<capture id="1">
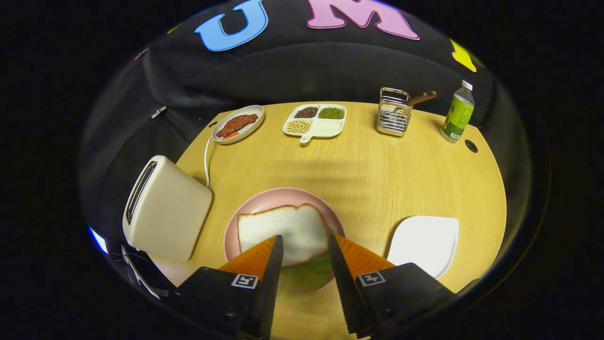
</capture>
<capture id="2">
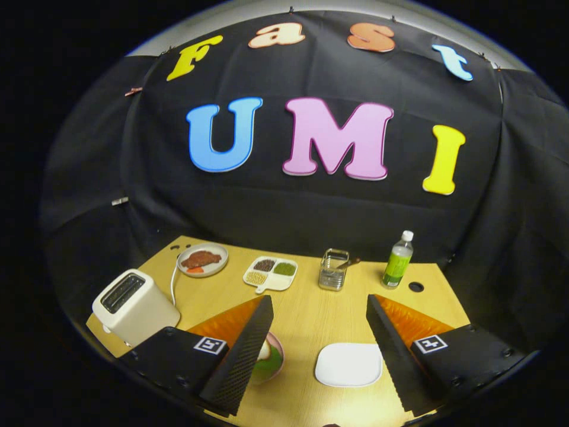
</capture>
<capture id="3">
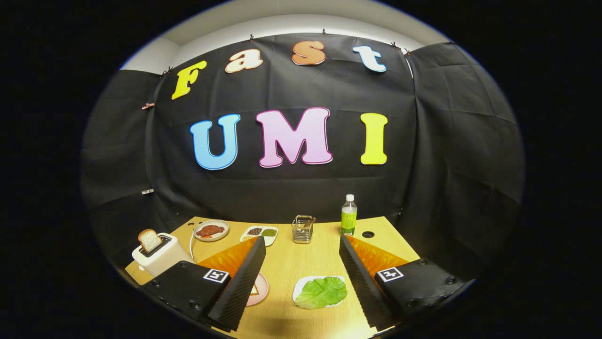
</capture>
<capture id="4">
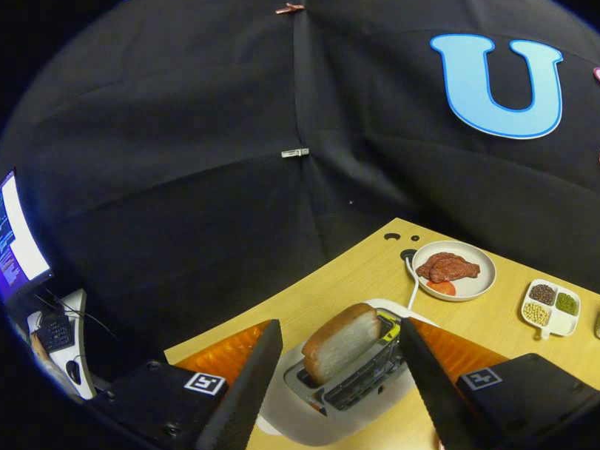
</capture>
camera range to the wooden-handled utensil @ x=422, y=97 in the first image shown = 185 millimetres.
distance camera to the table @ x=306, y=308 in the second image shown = 465 millimetres.
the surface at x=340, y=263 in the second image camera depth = 543 millimetres.
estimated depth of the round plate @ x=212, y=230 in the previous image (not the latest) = 631 millimetres.
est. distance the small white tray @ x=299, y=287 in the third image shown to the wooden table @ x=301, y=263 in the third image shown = 126 millimetres.
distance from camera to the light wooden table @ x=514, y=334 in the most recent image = 271 millimetres.
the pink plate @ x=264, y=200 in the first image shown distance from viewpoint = 263 millimetres.
